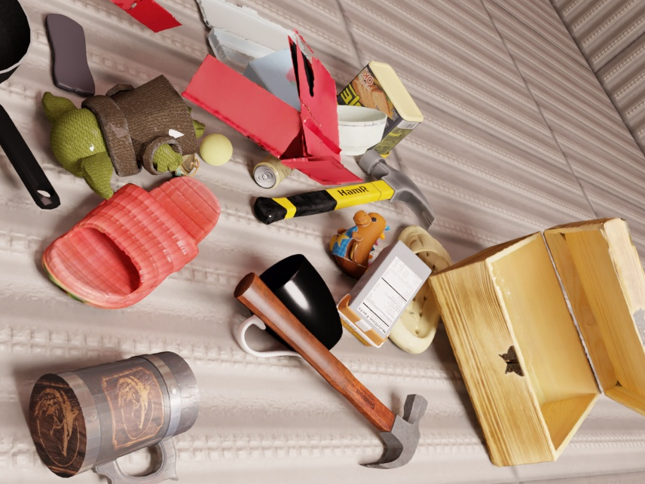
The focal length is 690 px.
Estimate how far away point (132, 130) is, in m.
0.69
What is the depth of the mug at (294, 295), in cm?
76.8
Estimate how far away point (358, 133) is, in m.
1.05
